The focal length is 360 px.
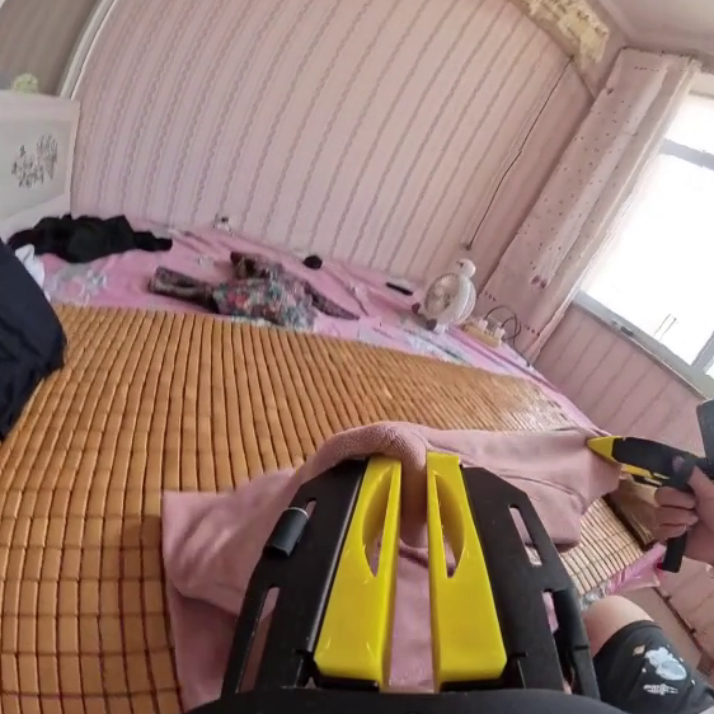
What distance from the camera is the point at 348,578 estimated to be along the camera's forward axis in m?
0.069

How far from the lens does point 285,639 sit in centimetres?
5.5

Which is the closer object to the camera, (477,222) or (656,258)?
(656,258)

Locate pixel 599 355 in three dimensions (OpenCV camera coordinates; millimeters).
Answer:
(1484, -82, 1909)

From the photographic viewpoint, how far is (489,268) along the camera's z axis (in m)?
2.649

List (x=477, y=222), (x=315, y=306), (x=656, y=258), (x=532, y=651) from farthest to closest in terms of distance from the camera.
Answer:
(x=477, y=222), (x=656, y=258), (x=315, y=306), (x=532, y=651)

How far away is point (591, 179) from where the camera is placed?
79.12 inches

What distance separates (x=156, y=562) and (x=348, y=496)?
0.403 meters

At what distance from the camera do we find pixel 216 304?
0.994 m

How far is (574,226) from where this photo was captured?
209.7cm

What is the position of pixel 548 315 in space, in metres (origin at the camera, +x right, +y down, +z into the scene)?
(1.230, -0.321, 2.149)

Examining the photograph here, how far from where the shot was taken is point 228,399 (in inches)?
26.83

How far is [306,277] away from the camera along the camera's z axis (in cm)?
162.6

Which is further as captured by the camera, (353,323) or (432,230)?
(432,230)

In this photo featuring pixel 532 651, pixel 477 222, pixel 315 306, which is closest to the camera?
pixel 532 651

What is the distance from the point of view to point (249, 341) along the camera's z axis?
924 millimetres

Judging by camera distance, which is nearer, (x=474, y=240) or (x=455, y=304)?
(x=455, y=304)

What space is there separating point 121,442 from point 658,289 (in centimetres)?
264.8

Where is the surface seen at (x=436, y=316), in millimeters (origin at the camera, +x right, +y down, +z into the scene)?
(353, -188, 1610)

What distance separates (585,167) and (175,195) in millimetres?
2576

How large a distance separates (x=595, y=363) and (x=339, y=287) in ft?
5.226

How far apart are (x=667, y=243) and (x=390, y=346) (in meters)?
2.022

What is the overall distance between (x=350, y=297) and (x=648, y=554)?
1.449 m
